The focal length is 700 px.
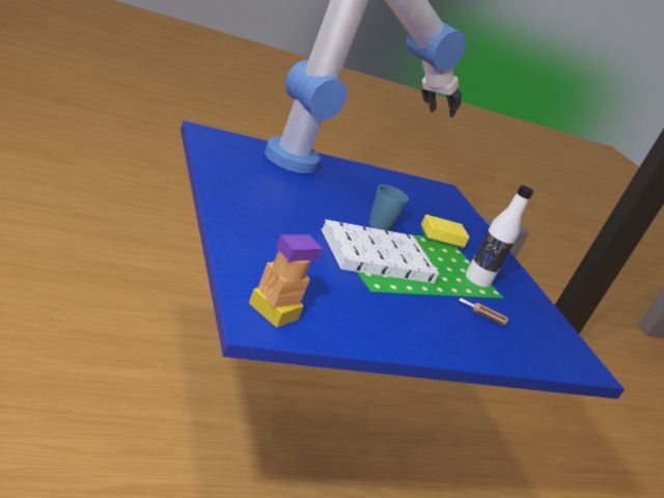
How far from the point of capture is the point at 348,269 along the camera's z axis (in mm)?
1373

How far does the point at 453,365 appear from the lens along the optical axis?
122.0 cm

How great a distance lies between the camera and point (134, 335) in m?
2.145

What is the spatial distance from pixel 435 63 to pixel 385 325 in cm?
79.8

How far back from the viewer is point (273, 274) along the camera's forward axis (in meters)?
1.115

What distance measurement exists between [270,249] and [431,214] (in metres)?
0.585

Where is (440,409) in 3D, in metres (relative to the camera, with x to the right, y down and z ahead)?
(0.367, 0.542, 2.376)

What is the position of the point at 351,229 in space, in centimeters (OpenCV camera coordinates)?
(4.0, -4.0, 147.8)

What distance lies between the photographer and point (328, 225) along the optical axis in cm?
145.6

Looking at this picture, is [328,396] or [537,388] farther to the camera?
[328,396]

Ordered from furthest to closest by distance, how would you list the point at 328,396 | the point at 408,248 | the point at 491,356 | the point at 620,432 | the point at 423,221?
the point at 620,432, the point at 328,396, the point at 423,221, the point at 408,248, the point at 491,356

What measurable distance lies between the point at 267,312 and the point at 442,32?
0.948m

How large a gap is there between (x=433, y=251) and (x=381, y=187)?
0.187 meters

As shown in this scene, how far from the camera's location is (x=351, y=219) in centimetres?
158.6

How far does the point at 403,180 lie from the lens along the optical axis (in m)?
1.926

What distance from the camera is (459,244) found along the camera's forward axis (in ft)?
5.413

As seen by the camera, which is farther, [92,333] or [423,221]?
[92,333]
